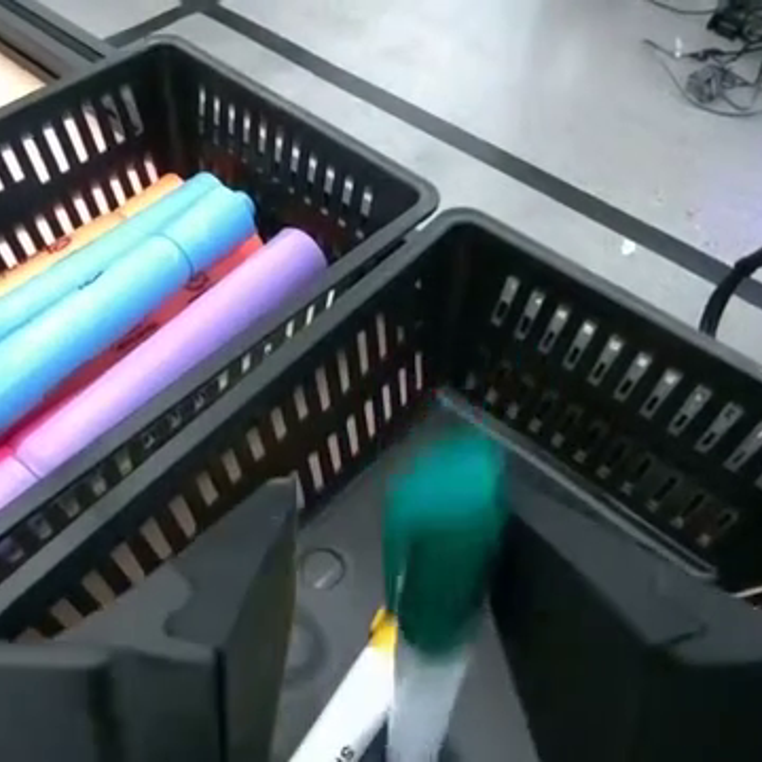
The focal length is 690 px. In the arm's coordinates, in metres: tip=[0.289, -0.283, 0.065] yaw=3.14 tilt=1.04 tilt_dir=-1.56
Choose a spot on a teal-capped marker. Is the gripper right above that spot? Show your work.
Teal-capped marker: pixel (437, 555)
Where the gripper would land: (365, 629)
Offset right in the picture ≈ 0.006 m
Offset up in the picture ≈ -0.015 m, ignoring height (the point only appears above the landing spot because of the viewpoint)
Picture right, in the arm's axes = (cos(yaw), sin(yaw)) = (cos(3.14), sin(3.14)) = (-1.000, 0.002)
Picture up, in the arm's axes = (-sin(yaw), cos(yaw)) = (-0.002, -1.000)
Move = offset right × picture right + offset up × picture up = 0.006 × (-1.000, 0.002) + (-0.015) × (-0.002, -1.000) = (-0.006, 0.015) m
Goal = tip + move = (0.289, -0.283) + (-0.006, 0.015) = (0.283, -0.268) m
Distance to move = √((-0.006)² + 0.015²) = 0.016 m
Lined up (within 0.02 m)? 0.016 < 0.02, so yes
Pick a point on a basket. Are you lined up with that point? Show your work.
Basket: pixel (737, 458)
Where the gripper would land: (365, 629)
Offset right in the picture ≈ 0.079 m
Offset up in the picture ≈ 0.025 m
Picture right, in the arm's axes = (cos(yaw), sin(yaw)) = (cos(3.14), sin(3.14)) = (-1.000, 0.002)
Picture up, in the arm's axes = (-sin(yaw), cos(yaw)) = (-0.002, -1.000)
Move = offset right × picture right + offset up × picture up = 0.079 × (-1.000, 0.002) + 0.025 × (-0.002, -1.000) = (-0.079, -0.025) m
Goal = tip + move = (0.289, -0.283) + (-0.079, -0.025) = (0.210, -0.308) m
Distance to move = √((-0.079)² + (-0.025)²) = 0.083 m
Lined up (within 0.02 m)? 0.083 ≥ 0.02, so no
